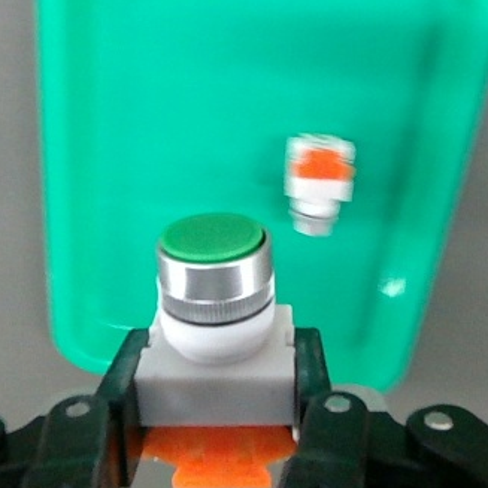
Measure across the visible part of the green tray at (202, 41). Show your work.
Real size ≈ 26.1 cm
Opposite edges: (44, 131), (460, 181)
Apparent size = √((460 − 44)² + (181 − 131)²) = 419 px
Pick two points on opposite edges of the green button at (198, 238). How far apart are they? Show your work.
Real size ≈ 2.5 cm
Opposite edges: (161, 238), (261, 238)
Apparent size = 261 − 161 = 100 px
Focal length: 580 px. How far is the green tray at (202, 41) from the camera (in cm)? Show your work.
Depth = focal length × real size / apparent size = 580 × 26.1 / 419 = 36.1 cm
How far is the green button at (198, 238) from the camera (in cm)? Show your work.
Depth = focal length × real size / apparent size = 580 × 2.5 / 100 = 14.5 cm
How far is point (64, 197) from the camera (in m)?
0.376
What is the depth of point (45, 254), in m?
0.429
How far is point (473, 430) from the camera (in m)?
0.106
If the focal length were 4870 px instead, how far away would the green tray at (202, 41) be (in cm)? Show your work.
Depth = focal length × real size / apparent size = 4870 × 26.1 / 419 = 303.4 cm
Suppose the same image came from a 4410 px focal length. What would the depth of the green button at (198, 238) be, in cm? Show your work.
Depth = focal length × real size / apparent size = 4410 × 2.5 / 100 = 110.2 cm
